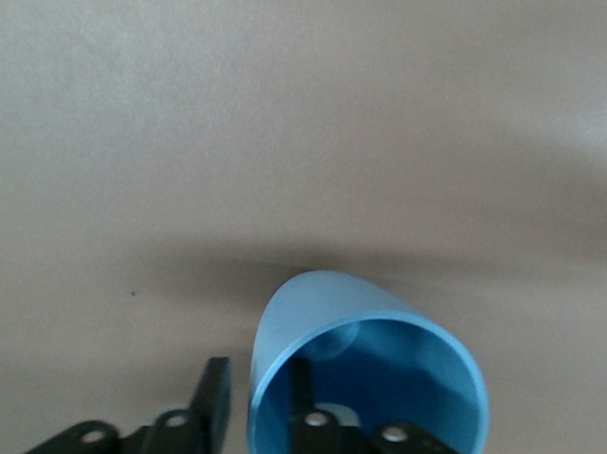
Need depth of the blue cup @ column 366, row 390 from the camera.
~8.1 inches

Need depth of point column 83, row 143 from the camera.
~8.4 inches

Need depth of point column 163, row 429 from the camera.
~4.5 inches

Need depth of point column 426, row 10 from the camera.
~8.8 inches

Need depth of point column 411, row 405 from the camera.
~7.2 inches

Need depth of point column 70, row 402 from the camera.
~9.3 inches

